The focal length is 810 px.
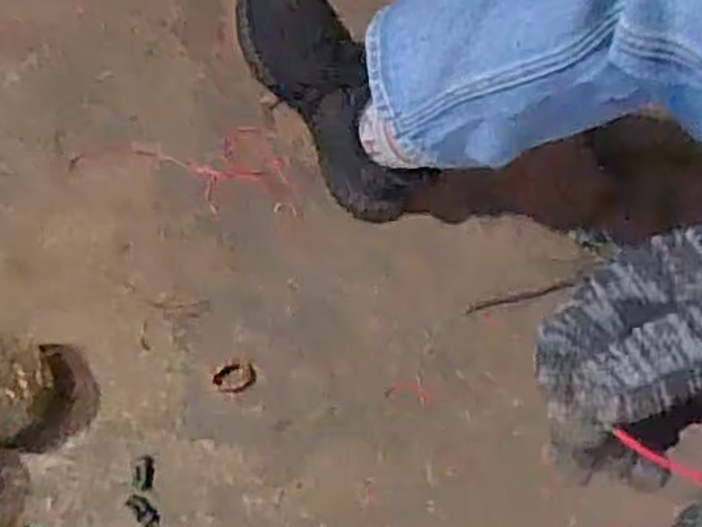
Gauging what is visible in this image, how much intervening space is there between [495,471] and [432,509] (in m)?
0.07

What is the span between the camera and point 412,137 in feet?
2.19

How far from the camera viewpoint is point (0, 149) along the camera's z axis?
33.85 inches

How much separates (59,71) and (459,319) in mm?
504

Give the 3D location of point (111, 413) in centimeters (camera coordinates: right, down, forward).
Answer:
(-22.5, 14.1, 76.5)

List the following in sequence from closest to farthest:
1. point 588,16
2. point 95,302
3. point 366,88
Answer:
1. point 588,16
2. point 366,88
3. point 95,302

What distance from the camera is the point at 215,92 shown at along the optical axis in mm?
862

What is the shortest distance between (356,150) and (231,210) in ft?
0.54

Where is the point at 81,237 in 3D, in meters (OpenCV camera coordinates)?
(-0.274, -0.026, 0.823)

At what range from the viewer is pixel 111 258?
0.81 meters

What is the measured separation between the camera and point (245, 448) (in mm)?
744

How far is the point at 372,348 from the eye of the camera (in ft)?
2.54

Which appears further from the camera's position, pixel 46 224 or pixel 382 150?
pixel 46 224

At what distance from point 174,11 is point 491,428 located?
22.03 inches

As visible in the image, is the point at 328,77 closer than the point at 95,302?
Yes

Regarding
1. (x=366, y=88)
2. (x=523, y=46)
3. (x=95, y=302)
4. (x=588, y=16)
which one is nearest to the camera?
(x=588, y=16)

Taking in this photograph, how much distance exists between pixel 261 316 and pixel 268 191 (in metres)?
0.13

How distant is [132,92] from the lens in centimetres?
86.5

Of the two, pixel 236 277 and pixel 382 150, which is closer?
pixel 382 150

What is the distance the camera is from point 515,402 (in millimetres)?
728

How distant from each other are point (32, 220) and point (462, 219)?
438mm

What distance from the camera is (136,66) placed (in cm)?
87.4

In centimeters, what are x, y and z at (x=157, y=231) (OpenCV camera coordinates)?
(-19.8, -3.3, 82.7)
